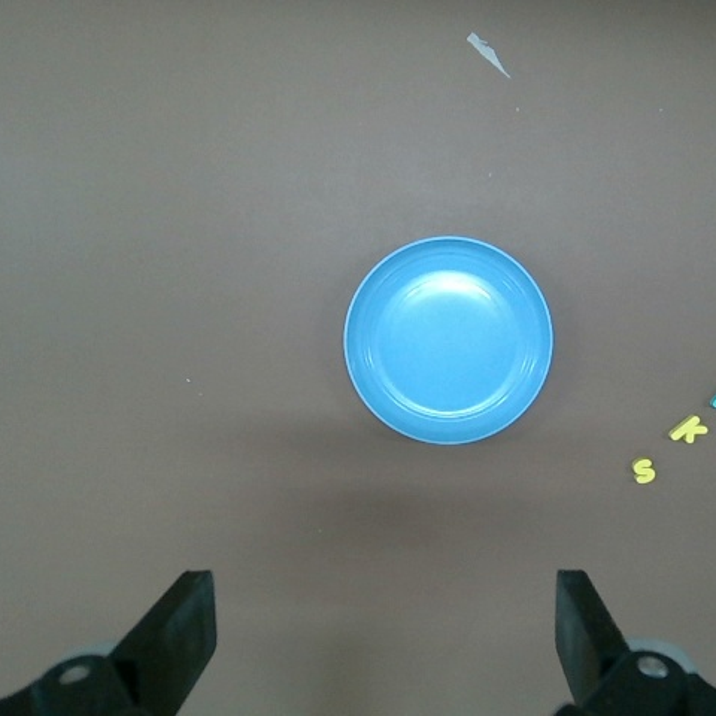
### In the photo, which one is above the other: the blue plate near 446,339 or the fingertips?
In the photo, the blue plate near 446,339 is above the fingertips.

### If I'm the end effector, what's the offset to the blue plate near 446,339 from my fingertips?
To land the fingertips on the blue plate near 446,339, translate the gripper 3.2 centimeters to the right, 5.1 centimeters up and 40.6 centimeters forward.

